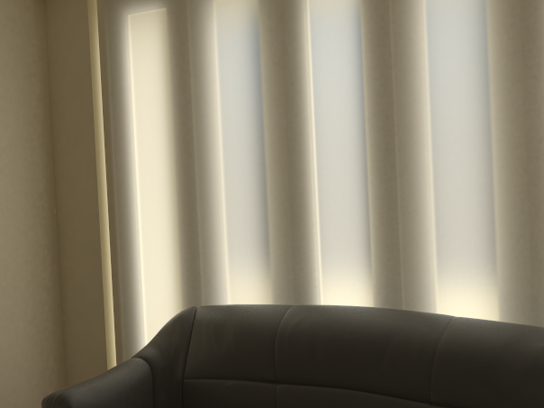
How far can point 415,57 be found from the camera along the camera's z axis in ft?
11.3

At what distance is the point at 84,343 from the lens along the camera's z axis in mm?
4631

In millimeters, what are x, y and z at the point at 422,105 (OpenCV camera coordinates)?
(643, -420, 3440)

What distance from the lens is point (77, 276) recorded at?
15.2 ft

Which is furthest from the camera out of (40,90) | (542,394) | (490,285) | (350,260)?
(40,90)

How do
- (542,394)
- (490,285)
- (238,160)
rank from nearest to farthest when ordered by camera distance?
1. (542,394)
2. (490,285)
3. (238,160)

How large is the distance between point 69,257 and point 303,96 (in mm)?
1803

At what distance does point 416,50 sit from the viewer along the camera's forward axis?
11.3ft

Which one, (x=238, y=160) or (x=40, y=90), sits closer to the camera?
(x=238, y=160)

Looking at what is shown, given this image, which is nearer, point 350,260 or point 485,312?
point 485,312

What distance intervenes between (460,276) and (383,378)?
0.58 metres

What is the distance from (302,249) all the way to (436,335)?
34.7 inches

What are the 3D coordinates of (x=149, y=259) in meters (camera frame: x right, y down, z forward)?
(-0.67, 0.30, 4.30)

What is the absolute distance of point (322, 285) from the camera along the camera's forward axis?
12.3ft

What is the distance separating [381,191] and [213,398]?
119 cm

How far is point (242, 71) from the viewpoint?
390cm

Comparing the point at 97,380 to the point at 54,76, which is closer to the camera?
the point at 97,380

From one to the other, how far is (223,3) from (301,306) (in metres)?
1.54

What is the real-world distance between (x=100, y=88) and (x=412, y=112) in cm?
192

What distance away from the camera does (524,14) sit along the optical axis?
3195 millimetres

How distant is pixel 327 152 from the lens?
3695mm

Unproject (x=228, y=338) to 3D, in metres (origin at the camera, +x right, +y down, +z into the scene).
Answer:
(-0.20, 0.60, 3.58)

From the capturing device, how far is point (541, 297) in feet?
10.7
